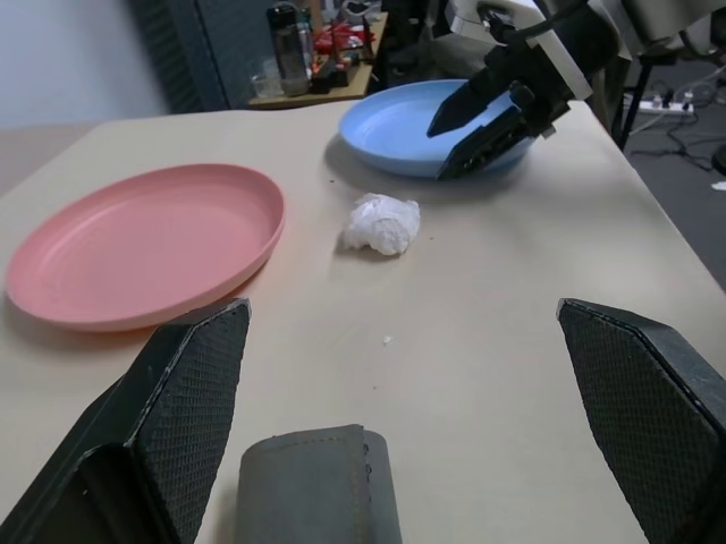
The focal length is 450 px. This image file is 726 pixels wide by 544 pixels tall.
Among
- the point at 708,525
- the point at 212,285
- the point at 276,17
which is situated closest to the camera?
the point at 708,525

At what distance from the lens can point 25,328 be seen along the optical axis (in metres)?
0.31

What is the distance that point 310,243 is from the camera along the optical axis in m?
0.34

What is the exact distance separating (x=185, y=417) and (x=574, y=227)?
12.46 inches

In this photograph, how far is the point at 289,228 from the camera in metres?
0.36

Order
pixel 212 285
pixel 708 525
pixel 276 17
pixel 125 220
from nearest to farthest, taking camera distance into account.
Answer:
pixel 708 525 → pixel 212 285 → pixel 125 220 → pixel 276 17

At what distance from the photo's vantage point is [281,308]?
0.956 feet

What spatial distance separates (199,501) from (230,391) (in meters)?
0.02

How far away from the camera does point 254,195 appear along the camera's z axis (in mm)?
388

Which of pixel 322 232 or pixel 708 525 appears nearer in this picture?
pixel 708 525

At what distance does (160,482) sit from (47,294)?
0.30 metres

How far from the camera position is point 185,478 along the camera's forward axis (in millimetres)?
68

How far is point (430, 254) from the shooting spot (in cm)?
31.7

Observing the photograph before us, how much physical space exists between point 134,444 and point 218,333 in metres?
0.03

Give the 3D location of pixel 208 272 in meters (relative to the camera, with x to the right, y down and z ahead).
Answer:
(-0.110, -0.002, 0.320)

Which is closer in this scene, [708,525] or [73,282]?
[708,525]

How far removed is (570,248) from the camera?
30.6cm

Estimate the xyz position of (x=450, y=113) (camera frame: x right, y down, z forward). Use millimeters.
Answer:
(73, -135, 373)

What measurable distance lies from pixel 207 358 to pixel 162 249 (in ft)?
0.99

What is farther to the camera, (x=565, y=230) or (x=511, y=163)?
(x=511, y=163)

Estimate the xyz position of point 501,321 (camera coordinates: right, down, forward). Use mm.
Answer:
(81, 27, 262)

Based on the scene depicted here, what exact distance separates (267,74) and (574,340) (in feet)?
3.99

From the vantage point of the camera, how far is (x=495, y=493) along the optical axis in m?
0.19
